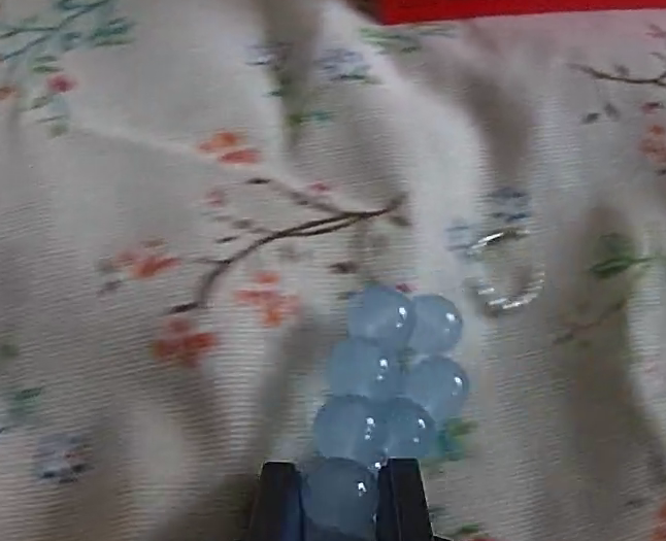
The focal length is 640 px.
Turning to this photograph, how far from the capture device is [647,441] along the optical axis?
13.3 centimetres

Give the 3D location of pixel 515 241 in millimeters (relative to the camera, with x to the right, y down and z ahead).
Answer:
(37, -6, 151)

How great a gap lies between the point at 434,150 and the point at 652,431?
0.239ft

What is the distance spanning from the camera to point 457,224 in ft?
0.493

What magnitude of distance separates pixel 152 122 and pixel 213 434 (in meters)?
0.067

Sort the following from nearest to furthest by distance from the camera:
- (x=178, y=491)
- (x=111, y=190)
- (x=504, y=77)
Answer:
(x=178, y=491)
(x=111, y=190)
(x=504, y=77)

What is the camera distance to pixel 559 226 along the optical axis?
0.503ft

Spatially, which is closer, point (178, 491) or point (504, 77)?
point (178, 491)

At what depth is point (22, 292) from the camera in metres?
0.136

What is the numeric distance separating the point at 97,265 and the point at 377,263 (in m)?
0.054

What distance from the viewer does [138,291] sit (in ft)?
0.449

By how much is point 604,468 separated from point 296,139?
3.53 inches

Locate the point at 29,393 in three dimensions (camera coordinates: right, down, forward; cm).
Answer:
(-5.5, 2.2, 12.8)

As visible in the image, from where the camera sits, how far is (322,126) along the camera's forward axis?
0.156m

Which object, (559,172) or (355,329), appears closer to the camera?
(355,329)

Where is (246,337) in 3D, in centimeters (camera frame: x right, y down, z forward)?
(-1.5, 1.2, 13.5)

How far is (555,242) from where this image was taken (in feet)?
0.497

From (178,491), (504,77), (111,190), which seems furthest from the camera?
(504,77)

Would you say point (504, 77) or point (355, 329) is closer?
point (355, 329)

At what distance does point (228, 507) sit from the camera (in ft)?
0.399

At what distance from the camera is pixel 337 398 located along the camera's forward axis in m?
0.128

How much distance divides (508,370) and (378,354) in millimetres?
26

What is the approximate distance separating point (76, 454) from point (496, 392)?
7.7cm
